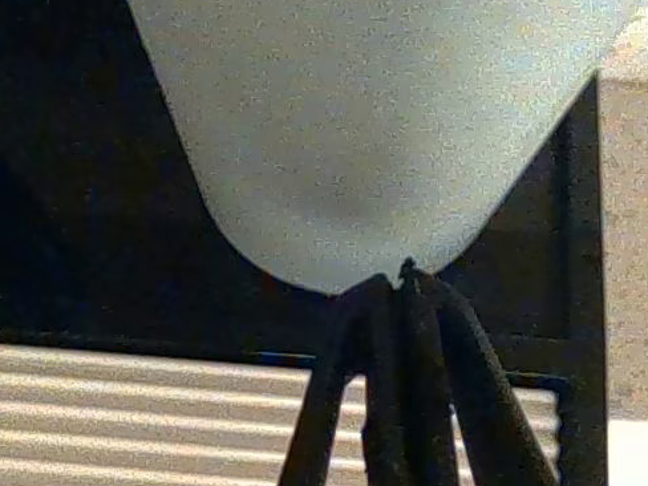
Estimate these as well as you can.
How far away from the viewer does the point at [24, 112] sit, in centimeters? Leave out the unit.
18.7
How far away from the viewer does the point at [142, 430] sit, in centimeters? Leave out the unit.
16.1
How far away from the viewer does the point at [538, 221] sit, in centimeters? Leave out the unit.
18.9
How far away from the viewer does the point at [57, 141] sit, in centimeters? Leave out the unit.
18.5
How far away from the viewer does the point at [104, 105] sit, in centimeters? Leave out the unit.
19.0
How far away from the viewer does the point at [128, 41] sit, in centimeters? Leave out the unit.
19.8
